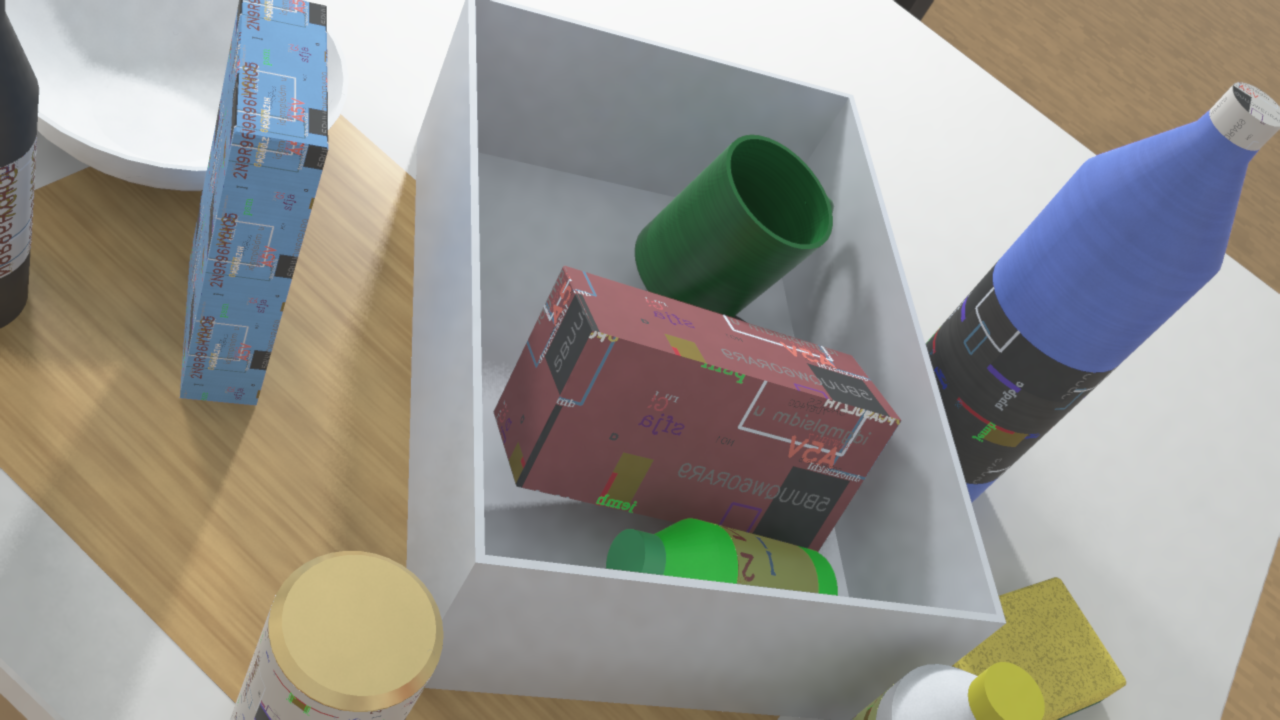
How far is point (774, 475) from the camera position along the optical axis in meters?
0.676

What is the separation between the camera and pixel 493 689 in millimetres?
618

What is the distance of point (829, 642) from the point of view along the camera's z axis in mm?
611

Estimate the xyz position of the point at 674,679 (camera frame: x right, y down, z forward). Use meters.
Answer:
(0.017, 0.156, 0.628)

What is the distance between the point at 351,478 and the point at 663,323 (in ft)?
0.591

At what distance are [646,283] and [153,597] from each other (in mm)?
332

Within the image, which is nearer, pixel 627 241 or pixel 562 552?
pixel 562 552

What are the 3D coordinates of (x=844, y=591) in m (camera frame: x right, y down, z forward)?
(0.117, 0.133, 0.740)

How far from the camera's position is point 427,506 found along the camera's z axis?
623 millimetres

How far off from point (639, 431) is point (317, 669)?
8.67 inches

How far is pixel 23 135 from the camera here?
55.6 centimetres

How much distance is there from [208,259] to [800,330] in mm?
405

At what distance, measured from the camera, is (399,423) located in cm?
69.7

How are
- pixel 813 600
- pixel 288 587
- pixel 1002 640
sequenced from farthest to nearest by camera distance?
pixel 1002 640, pixel 813 600, pixel 288 587

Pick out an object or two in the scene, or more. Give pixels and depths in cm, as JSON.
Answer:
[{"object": "mug", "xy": [726, 238], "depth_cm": 72.7}, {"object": "box", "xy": [688, 414], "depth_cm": 64.0}]

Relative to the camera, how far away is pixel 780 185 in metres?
0.781

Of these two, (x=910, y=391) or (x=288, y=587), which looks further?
(x=910, y=391)

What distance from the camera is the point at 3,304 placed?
628 mm
